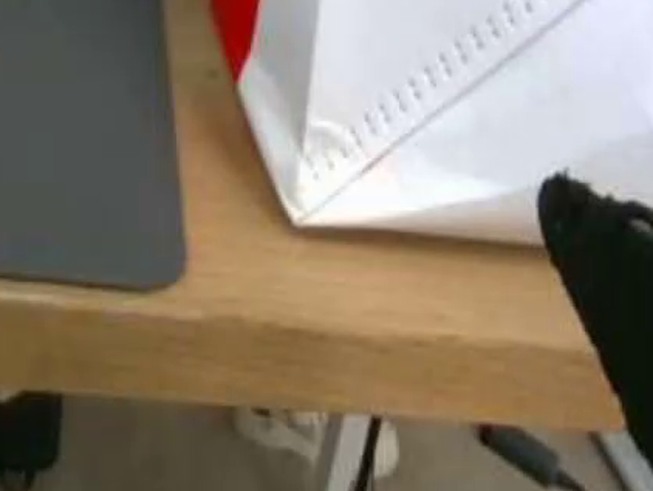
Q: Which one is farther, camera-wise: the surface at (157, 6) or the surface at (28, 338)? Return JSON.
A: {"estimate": "surface at (157, 6)"}
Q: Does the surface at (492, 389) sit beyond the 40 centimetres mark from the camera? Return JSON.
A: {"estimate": false}
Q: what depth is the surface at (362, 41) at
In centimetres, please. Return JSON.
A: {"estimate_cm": 22.0}
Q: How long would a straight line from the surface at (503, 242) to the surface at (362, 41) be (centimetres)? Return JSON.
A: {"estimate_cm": 6.7}
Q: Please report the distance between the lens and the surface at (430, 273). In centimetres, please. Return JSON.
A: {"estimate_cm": 23.2}
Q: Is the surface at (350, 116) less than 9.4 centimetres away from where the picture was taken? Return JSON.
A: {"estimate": false}
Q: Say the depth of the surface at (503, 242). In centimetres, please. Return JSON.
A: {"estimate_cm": 24.8}
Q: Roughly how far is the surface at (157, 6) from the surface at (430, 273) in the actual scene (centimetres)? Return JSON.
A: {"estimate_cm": 20.9}
